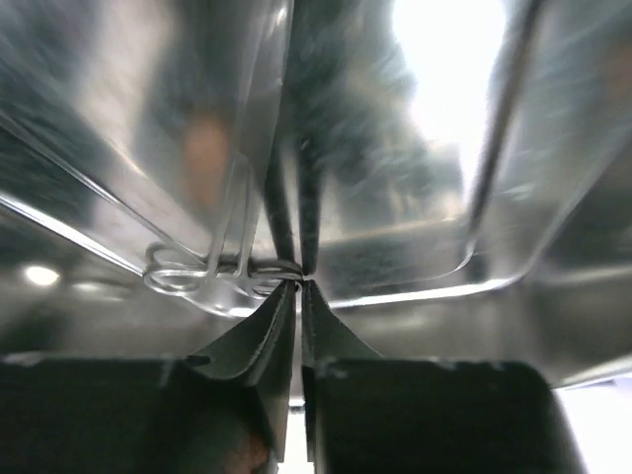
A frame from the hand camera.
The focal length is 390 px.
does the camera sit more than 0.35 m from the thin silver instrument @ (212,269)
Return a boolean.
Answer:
False
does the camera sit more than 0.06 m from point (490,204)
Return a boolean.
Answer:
True
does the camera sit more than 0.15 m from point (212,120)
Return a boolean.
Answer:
False
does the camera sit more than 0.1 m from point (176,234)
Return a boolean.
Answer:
True
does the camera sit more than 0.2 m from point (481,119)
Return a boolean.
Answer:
False
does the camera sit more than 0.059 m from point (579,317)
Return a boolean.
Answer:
True
